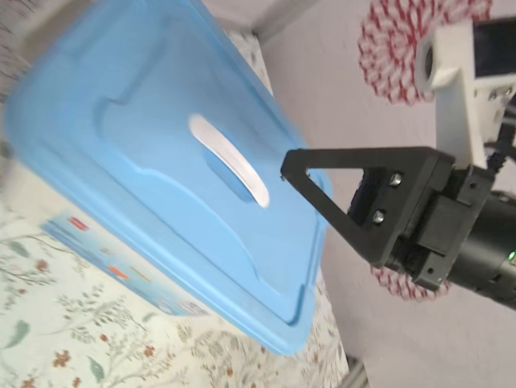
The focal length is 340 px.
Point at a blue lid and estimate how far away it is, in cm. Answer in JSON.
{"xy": [147, 161], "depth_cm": 26.4}
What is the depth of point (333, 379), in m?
0.693
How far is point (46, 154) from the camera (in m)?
0.212
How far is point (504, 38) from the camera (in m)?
0.194
